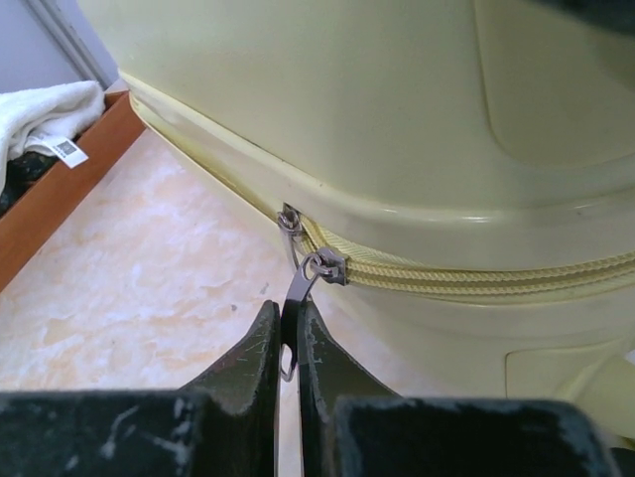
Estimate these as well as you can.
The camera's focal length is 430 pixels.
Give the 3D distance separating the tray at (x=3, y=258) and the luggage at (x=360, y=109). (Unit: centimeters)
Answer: approximately 46.3 cm
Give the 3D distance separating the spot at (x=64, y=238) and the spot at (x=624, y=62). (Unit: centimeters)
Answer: approximately 49.5 cm
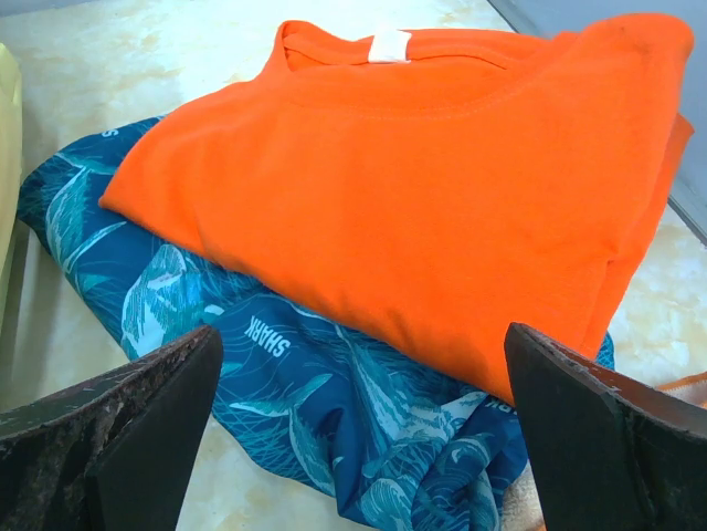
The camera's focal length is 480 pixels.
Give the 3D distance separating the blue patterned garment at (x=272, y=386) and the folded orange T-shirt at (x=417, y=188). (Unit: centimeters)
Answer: approximately 10.1 cm
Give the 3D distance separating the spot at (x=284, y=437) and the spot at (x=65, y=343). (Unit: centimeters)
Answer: approximately 13.7 cm
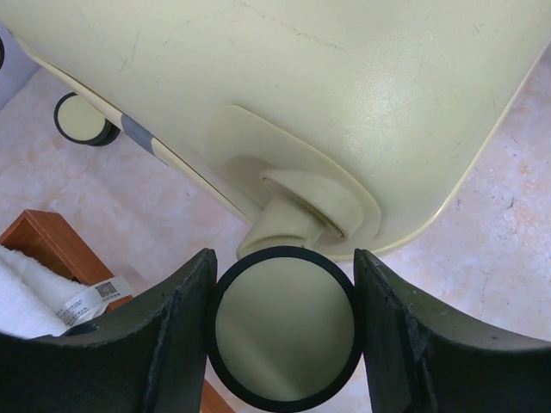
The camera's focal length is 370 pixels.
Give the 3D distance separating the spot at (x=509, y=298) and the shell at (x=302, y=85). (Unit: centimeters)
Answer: approximately 32.7 cm
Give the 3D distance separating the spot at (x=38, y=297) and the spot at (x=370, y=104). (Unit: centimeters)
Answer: approximately 34.0 cm
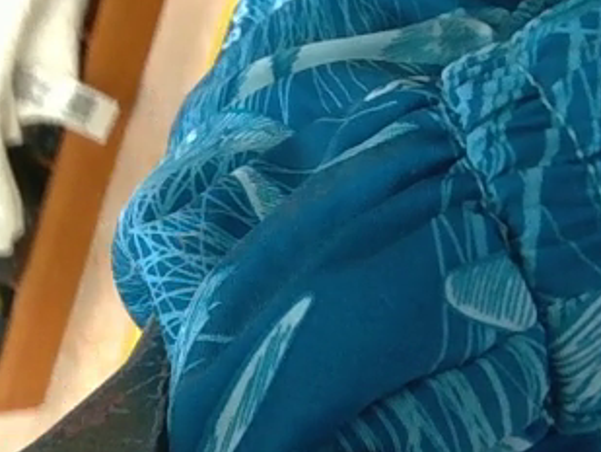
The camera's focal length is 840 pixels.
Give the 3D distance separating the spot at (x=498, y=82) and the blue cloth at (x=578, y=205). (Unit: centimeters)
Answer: approximately 1.6 cm
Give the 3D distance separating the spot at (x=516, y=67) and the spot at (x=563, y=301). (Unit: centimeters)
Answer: approximately 2.7 cm
